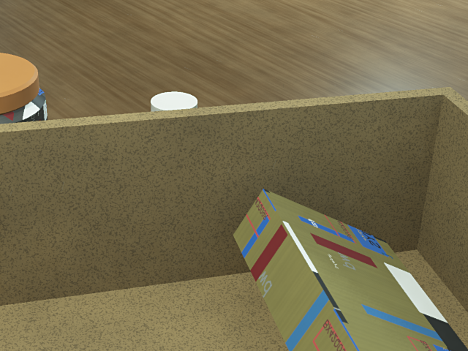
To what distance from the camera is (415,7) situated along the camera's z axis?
3.488 ft

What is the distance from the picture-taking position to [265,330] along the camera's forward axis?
0.494 meters

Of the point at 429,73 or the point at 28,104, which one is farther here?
the point at 429,73

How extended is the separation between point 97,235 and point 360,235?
6.33 inches

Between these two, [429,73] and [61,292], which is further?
[429,73]

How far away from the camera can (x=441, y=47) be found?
0.937 m

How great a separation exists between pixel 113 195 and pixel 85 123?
5.0 cm

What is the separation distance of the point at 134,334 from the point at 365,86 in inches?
17.08

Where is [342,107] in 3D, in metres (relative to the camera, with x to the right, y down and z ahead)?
(0.066, -0.041, 0.502)

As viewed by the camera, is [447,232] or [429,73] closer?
[447,232]

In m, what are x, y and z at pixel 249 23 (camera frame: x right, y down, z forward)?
(0.019, -0.182, 0.989)

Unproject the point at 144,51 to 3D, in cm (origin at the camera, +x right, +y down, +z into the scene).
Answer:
(-9.7, -13.4, 89.6)

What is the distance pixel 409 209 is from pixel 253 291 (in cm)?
12.1

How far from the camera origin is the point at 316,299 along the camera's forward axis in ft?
1.320

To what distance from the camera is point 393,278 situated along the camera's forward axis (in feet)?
1.553

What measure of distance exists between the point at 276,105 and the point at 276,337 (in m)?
0.137

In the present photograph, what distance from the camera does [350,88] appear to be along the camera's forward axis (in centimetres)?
82.5

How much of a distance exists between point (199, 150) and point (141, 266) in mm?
87

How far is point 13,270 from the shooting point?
497 millimetres

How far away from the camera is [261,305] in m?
0.515

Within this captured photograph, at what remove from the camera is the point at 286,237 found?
445mm
